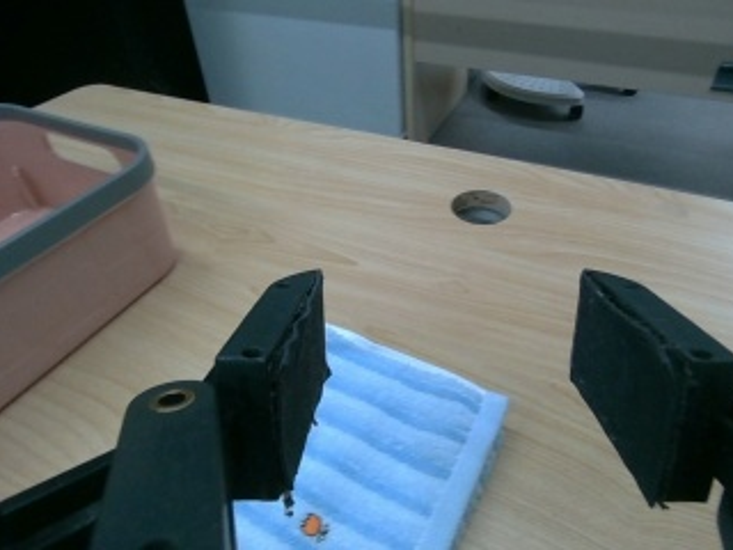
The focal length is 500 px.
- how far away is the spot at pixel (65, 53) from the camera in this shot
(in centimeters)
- 137.1 cm
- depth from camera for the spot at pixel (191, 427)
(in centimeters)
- 6.2 cm
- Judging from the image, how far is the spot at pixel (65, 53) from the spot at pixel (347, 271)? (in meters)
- 1.403 m
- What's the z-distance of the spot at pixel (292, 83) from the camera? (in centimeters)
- 159.2 cm
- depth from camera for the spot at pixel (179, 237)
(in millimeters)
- 403 mm
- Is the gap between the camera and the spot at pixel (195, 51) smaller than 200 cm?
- yes
